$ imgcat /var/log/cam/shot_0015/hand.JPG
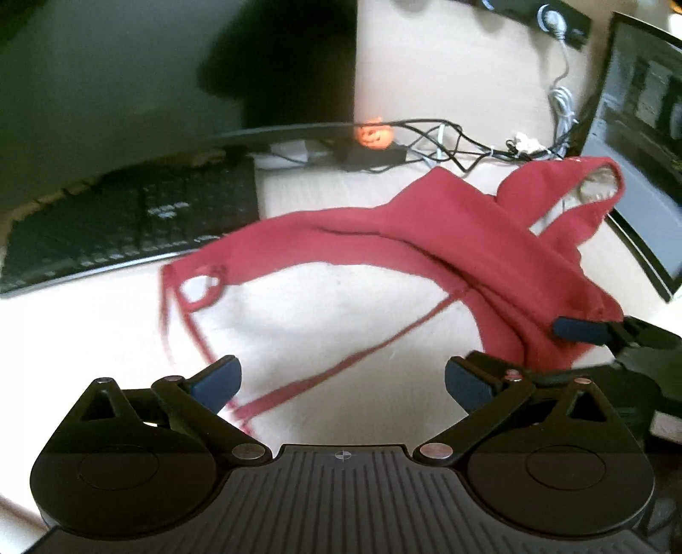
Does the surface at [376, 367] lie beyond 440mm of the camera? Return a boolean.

false

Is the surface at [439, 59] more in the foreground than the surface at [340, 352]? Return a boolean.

false

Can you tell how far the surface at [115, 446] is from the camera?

52mm

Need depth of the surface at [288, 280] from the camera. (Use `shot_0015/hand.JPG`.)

325mm

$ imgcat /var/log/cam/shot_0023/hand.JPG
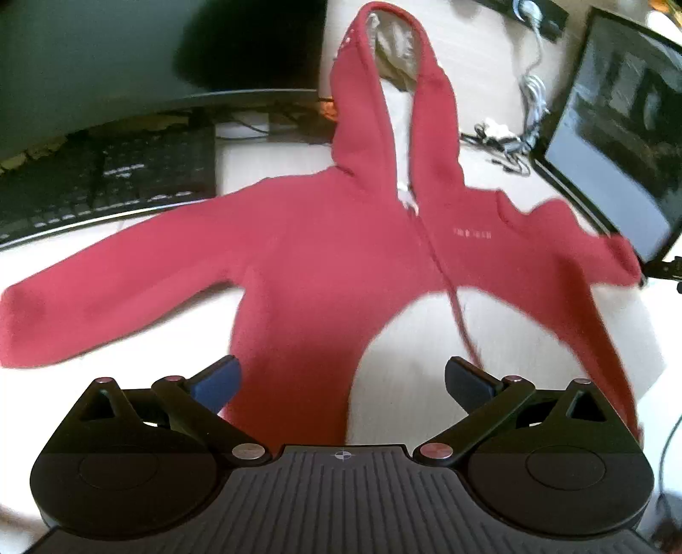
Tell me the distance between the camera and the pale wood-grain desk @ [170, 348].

214mm

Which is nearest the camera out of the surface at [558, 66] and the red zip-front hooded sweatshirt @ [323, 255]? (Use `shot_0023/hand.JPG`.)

the red zip-front hooded sweatshirt @ [323, 255]

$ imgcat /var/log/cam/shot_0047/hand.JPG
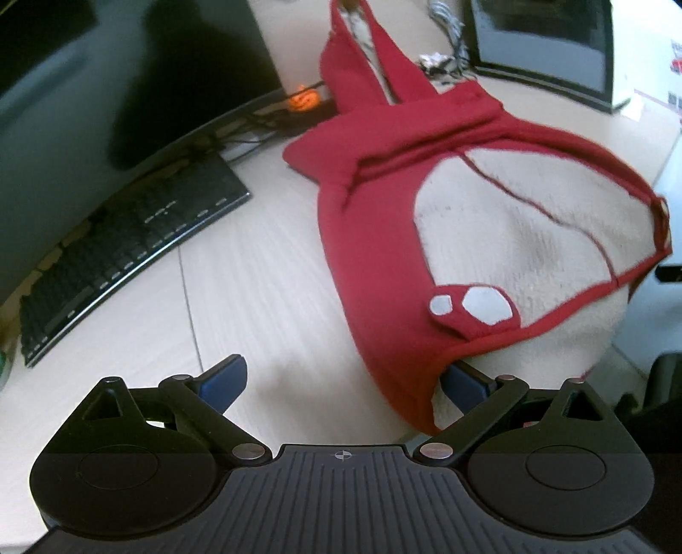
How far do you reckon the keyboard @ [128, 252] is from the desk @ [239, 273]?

182mm

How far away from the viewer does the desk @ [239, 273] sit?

301mm

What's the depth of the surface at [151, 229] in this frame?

359mm

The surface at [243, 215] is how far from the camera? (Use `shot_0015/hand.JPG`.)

343mm

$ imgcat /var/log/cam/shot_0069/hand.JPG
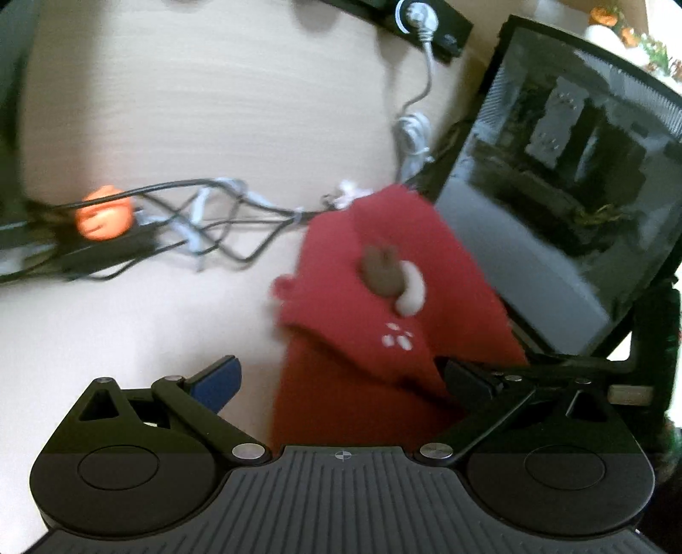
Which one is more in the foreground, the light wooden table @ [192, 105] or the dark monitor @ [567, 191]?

the light wooden table

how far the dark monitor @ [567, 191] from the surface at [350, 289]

324mm

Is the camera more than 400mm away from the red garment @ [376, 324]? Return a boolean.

false

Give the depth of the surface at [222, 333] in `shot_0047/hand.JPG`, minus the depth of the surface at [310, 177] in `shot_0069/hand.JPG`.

-160mm

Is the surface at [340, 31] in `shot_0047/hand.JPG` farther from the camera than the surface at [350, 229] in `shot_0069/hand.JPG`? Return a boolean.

true

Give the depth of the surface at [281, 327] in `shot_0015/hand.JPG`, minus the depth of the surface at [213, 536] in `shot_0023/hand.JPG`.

252mm

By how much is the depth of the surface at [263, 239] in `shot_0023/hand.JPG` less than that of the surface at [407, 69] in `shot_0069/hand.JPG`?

99mm

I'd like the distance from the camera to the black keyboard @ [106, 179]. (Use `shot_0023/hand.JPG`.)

291mm

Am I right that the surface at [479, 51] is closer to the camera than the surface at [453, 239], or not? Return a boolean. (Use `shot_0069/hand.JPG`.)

false

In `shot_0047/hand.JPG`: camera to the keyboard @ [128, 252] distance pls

348mm

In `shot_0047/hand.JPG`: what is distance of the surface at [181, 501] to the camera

42mm

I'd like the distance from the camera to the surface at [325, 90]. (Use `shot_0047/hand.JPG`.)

514mm

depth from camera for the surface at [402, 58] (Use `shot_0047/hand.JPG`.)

384mm

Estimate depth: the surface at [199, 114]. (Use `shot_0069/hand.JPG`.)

277mm

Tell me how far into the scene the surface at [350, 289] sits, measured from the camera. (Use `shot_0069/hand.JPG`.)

203mm

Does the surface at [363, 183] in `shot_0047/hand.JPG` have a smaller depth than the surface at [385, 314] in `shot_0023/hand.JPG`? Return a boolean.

false

